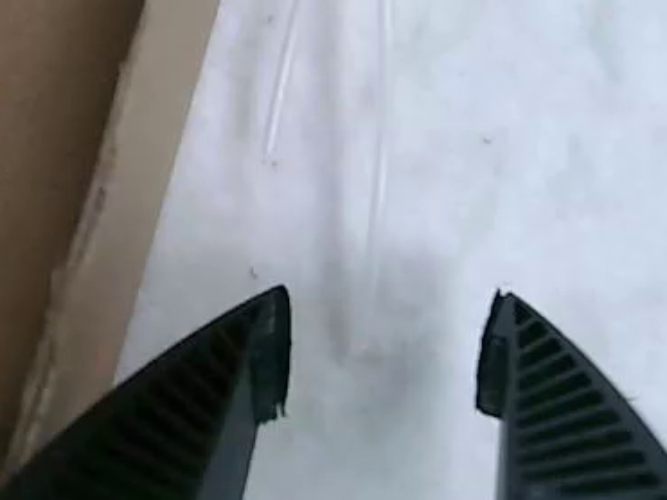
What depth does the camera see the spot at pixel (x=560, y=286) at?
Options: 3.8 centimetres | 7.3 centimetres | 14.2 centimetres | 27.6 centimetres
14.2 centimetres
I need to know: is the spot at pixel (x=398, y=493) over 6.5 centimetres from the camera?
Options: No | Yes
Yes
Check whether the distance from the camera to the spot at pixel (x=371, y=398) exceeds 20 centimetres.
Options: Yes | No
No
I want to know how far the spot at pixel (x=20, y=209) is from the camera.
Options: 3.8 centimetres | 14.4 centimetres | 7.4 centimetres
14.4 centimetres
In this picture, how far from the camera is the spot at pixel (x=270, y=445)?
Options: 14.2 centimetres | 21.6 centimetres
14.2 centimetres
Range to the spot at pixel (x=326, y=209)?
Options: 8.8 centimetres | 14.3 centimetres
14.3 centimetres
Please tell me the depth of the spot at pixel (x=232, y=116) as seen from the camera.
Options: 46.9 centimetres | 26.0 centimetres | 8.0 centimetres | 14.4 centimetres
14.4 centimetres
